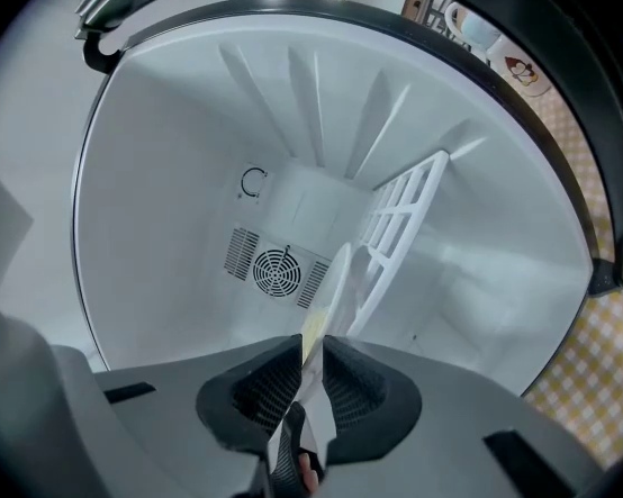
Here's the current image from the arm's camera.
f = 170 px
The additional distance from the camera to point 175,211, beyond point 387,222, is four centimetres.
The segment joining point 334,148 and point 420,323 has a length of twenty-eight centimetres.
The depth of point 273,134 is sixteen centimetres.
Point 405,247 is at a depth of eight centimetres.
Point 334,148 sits fourteen centimetres from the camera.
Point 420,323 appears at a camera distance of twenty-four centimetres.
